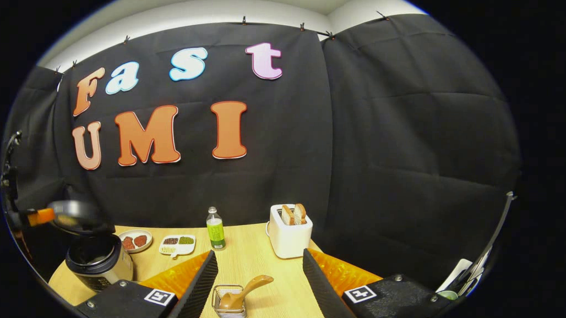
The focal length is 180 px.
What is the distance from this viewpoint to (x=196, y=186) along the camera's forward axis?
0.761 m

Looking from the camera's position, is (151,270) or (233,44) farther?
(233,44)

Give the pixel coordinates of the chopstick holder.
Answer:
[231,315]

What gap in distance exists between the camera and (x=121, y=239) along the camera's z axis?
0.477 m

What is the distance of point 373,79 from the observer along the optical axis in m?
0.716

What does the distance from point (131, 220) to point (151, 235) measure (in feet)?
0.808

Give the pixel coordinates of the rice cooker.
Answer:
(98, 261)

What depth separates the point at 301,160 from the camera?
904 millimetres

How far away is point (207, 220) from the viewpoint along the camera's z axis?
0.567 meters

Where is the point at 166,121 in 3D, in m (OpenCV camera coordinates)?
(-0.528, -0.215, 0.672)

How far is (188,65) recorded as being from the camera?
2.160 feet

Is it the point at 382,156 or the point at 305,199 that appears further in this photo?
the point at 305,199

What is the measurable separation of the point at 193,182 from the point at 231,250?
40.6 centimetres

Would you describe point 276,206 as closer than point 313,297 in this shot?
No

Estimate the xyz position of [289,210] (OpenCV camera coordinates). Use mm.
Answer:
(27, 204, 589)

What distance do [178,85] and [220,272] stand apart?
91.4cm

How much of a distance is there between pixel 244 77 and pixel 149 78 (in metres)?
0.492

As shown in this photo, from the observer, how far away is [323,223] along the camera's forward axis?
1.014 m

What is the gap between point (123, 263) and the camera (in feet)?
0.833
